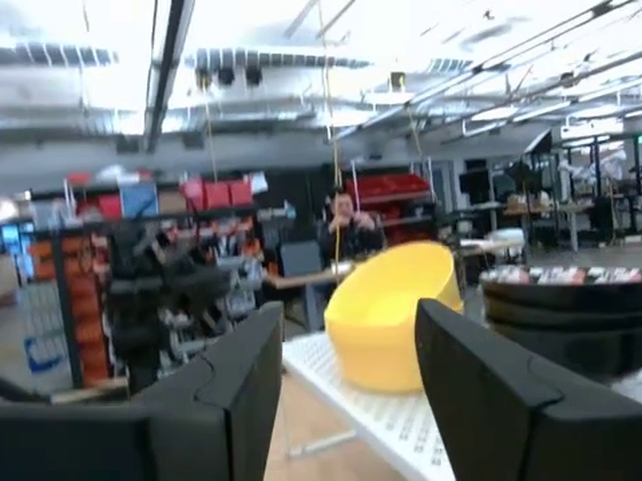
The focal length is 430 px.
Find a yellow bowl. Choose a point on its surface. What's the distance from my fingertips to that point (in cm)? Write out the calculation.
Where the fingertips would meet: pixel (346, 317), depth ≈ 10.9 cm
Yellow bowl: pixel (404, 275), depth ≈ 40.5 cm
Ahead = object depth - fingertip depth = 40.5 - 10.9 = 29.6 cm
Right of the fingertips ≈ 8.3 cm
Down from the fingertips ≈ 1.2 cm
Distance = √(ahead² + right² + down²) = √(29.6² + 8.3² + 1.2²) = 30.8 cm
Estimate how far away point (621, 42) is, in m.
4.251
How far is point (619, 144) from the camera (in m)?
4.706
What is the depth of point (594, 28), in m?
4.058
